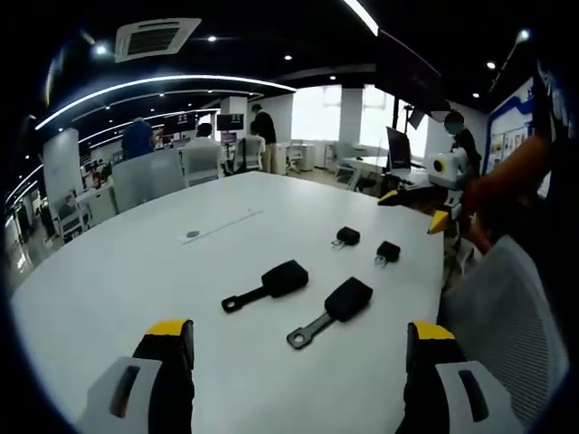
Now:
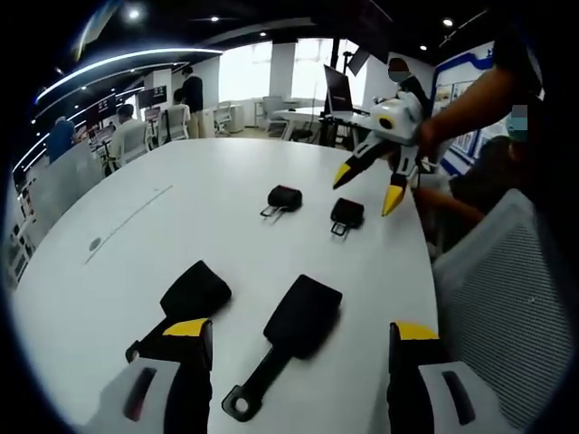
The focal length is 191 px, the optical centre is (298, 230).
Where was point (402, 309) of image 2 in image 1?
[410, 313]
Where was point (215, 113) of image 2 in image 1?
[288, 149]
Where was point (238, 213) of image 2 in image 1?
[315, 240]
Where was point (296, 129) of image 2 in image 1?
[362, 177]
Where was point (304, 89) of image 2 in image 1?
[371, 136]
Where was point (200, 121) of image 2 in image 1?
[273, 154]
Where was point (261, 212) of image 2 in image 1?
[332, 242]
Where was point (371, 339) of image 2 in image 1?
[386, 323]
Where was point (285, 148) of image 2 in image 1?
[351, 198]
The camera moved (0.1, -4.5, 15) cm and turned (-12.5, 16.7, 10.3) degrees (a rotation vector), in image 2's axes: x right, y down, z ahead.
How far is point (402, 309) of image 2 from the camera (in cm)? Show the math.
Same point in image 1: (410, 313)
Lens distortion: too large to triangulate
Depth: about 18.6 cm
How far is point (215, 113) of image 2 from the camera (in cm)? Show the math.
Same point in image 1: (288, 149)
Lens distortion: too large to triangulate
Depth: about 305.4 cm
